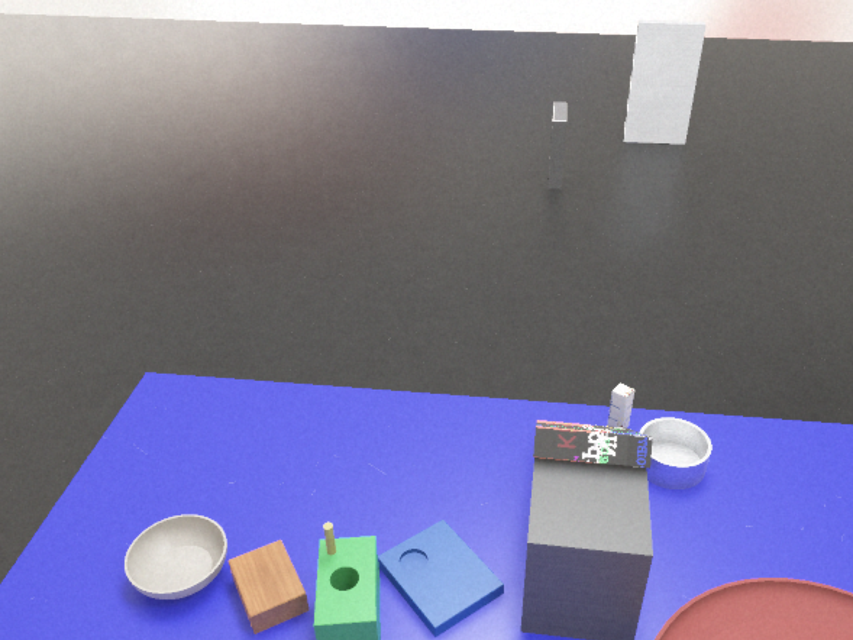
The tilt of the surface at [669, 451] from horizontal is 0°.
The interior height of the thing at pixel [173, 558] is 2 centimetres.
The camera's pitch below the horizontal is 35°.
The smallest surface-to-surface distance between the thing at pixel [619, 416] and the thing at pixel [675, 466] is 3 centimetres.
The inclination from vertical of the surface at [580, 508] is 90°.
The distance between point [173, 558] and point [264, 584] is 11 centimetres.
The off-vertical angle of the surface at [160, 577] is 89°.
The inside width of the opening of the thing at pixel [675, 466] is 7 centimetres.
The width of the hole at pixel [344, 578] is 2 centimetres.
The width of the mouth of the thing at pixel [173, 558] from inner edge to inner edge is 8 centimetres.
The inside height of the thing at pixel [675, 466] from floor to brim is 3 centimetres.
